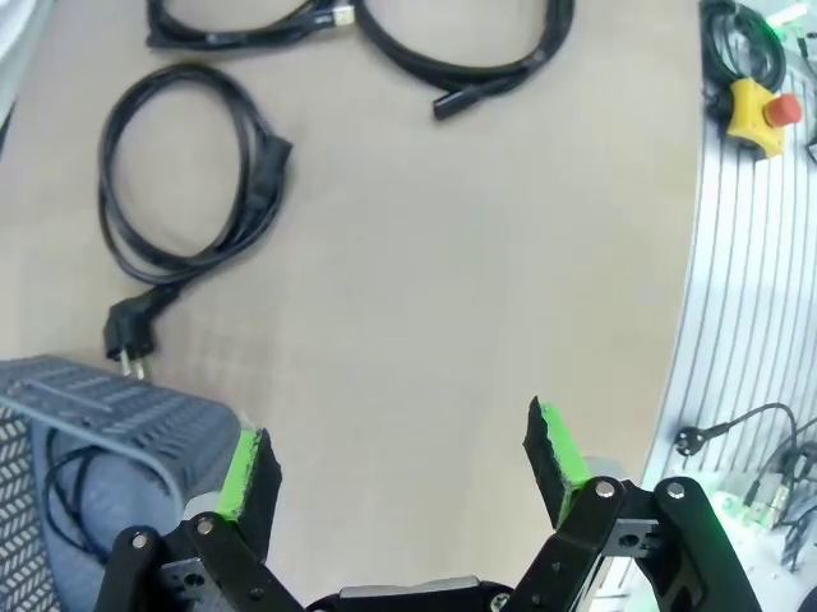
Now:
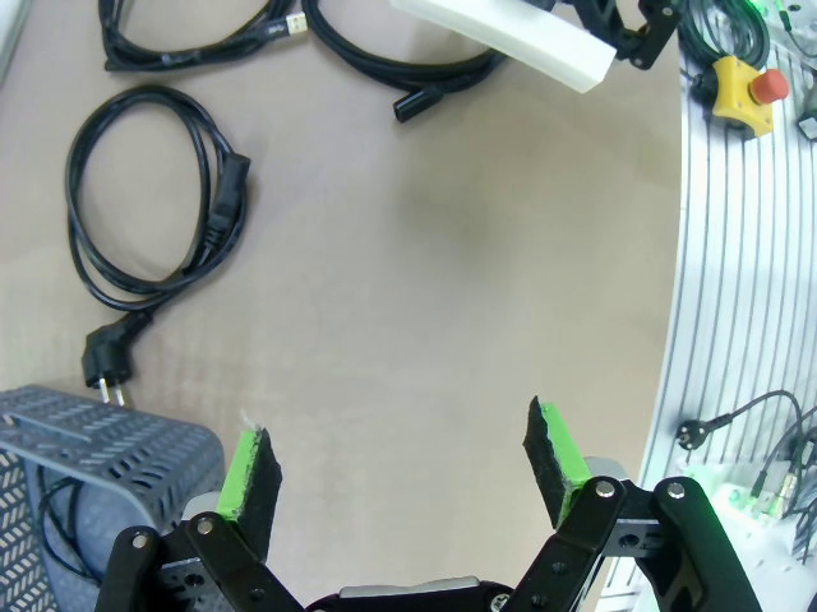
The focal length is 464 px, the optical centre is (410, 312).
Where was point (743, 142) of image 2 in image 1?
[754, 162]
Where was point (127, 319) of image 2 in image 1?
[153, 293]
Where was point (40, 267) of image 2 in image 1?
[64, 236]
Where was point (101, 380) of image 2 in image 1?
[122, 352]
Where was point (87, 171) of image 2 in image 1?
[122, 143]
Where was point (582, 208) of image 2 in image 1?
[604, 214]
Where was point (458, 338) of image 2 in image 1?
[481, 330]
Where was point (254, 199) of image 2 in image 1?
[291, 183]
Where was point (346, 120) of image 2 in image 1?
[385, 113]
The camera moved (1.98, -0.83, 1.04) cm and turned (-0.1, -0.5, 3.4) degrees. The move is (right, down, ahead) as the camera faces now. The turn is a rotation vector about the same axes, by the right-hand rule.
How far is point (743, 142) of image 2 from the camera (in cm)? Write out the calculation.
Match in image 1: (754, 162)
Lens distortion: too large to triangulate
Depth by eye ~ 44.4 cm
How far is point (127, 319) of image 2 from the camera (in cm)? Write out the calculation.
Match in image 1: (153, 293)
Lens distortion: too large to triangulate
Depth by eye ~ 28.0 cm
